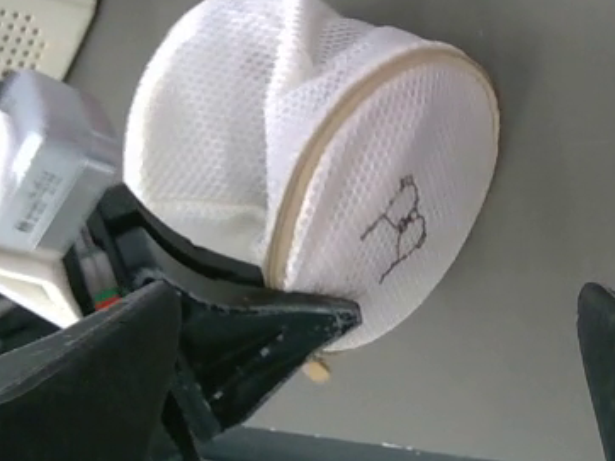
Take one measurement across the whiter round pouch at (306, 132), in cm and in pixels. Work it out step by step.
Physical span: about 19.1 cm
Edges: (171, 29), (459, 248)
Span in pixels = sqrt((459 - 171)^2 + (248 - 29)^2) = 362 px
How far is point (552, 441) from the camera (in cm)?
37.6
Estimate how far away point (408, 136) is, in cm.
30.0
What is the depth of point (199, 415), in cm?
26.0
